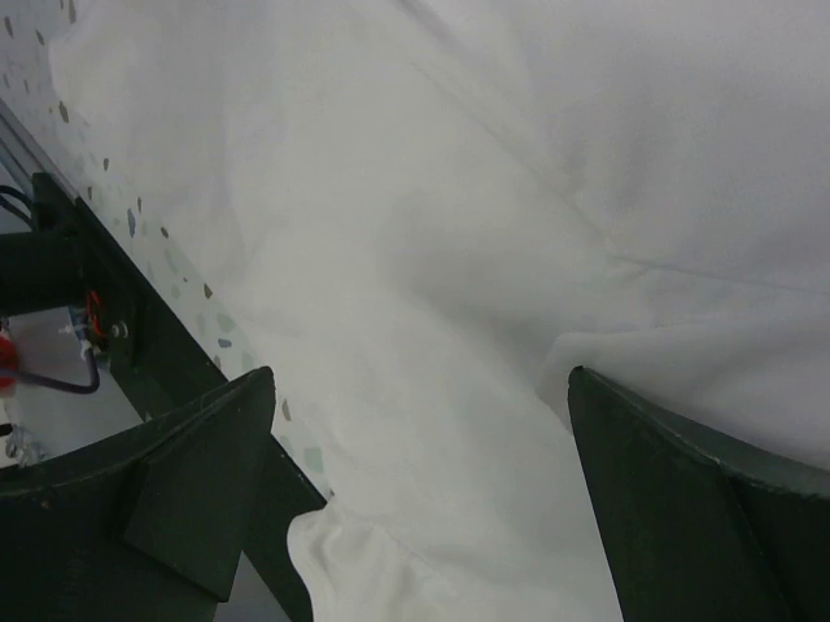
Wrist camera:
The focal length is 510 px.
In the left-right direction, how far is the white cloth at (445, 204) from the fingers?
For the white cloth: 0.9cm right.
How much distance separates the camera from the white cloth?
Looks like 18.5cm.
